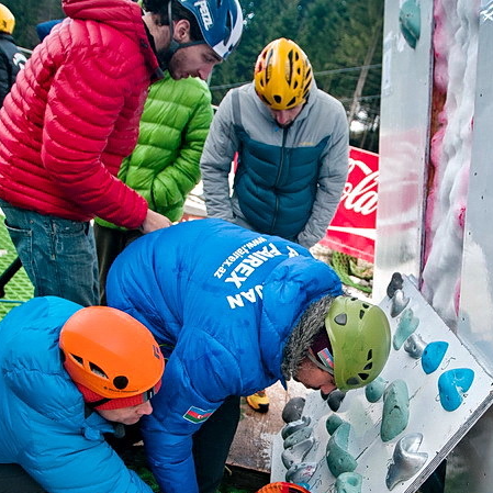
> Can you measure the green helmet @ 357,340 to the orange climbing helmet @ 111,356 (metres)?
0.57 m
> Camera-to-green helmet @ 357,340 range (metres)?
1.64 m
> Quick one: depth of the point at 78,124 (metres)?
1.94 m
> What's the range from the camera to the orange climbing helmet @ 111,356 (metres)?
1.53 m
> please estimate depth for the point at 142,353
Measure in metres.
1.56 m
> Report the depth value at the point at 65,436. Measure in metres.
1.63 m
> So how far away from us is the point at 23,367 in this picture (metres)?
1.58 m
